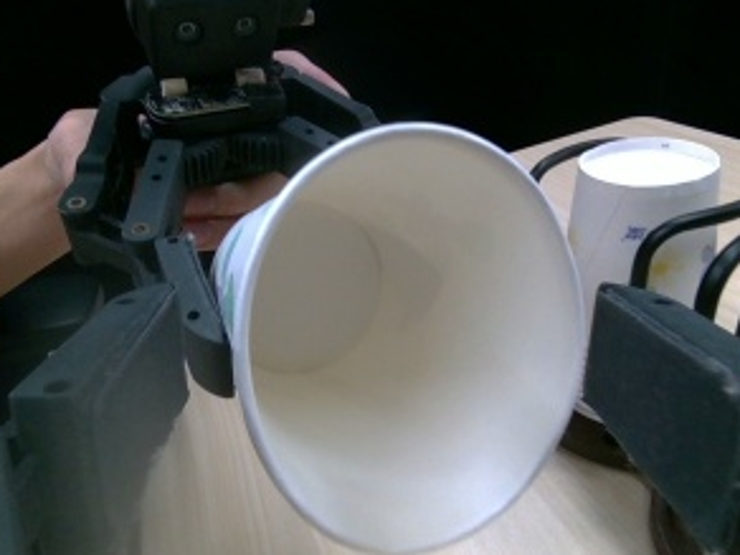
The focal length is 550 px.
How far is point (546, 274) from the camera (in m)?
0.11
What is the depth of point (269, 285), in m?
0.15
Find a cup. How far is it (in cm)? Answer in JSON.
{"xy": [399, 287], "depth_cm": 15.2}
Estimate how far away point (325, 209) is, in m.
0.15
